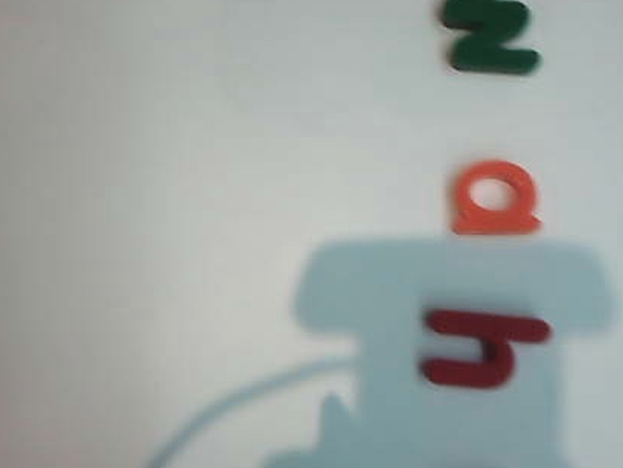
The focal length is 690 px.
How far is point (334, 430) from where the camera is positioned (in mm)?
194

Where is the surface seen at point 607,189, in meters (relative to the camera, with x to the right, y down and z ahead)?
(0.083, -0.012, 0.195)

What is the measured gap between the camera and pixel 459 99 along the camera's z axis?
0.201 meters

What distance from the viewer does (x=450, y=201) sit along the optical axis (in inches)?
7.80

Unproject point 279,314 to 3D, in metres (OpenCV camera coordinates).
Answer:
(-0.009, 0.023, 0.199)

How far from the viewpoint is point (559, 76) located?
0.653 feet

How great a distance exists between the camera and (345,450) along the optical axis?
194 millimetres

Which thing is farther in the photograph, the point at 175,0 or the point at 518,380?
the point at 175,0

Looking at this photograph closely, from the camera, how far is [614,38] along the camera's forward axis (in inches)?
7.83

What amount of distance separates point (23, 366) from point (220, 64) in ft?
0.350

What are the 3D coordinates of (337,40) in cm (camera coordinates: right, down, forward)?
(0.8, -5.8, 20.6)

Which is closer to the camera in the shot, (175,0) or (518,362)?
(518,362)

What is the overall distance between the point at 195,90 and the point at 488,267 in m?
0.101

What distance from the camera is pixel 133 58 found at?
21.1 centimetres

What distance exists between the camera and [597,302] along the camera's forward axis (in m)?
0.192

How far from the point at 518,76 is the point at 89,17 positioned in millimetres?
131

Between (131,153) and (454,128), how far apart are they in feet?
0.315

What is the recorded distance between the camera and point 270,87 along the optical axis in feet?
0.677

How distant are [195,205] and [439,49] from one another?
8.5cm

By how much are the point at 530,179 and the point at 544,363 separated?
5.1 cm
